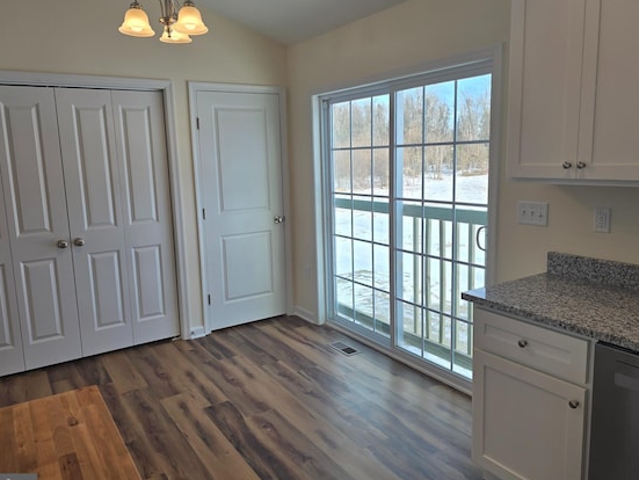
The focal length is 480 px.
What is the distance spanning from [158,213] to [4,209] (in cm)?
104

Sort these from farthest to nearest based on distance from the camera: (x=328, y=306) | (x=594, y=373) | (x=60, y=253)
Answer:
1. (x=328, y=306)
2. (x=60, y=253)
3. (x=594, y=373)

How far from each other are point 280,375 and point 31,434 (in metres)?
2.18

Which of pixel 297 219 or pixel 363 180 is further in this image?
pixel 297 219

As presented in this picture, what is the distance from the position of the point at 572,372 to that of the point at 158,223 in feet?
10.2

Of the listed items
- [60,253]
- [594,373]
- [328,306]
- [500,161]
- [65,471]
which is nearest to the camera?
[65,471]

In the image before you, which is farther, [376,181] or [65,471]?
[376,181]

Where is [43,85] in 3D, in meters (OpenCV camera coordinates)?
(-1.91, -1.07, 3.28)

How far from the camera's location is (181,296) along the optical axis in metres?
4.01

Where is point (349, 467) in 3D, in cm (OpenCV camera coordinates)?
(15, 111, 237)

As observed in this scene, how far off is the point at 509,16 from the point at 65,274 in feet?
11.1

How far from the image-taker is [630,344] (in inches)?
61.6

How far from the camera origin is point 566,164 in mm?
2008

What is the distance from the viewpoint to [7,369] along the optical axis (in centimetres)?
344

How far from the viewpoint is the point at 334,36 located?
12.0 feet

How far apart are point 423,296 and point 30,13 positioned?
3.29 metres

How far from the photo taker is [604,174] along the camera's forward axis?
6.24ft

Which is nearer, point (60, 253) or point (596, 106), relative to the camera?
point (596, 106)

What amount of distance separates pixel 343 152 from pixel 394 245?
936mm

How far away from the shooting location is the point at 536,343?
1.87m

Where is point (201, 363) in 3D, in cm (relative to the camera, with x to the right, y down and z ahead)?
(-88, 92, 361)

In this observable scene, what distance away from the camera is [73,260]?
11.7 feet

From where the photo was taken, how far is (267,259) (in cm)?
442
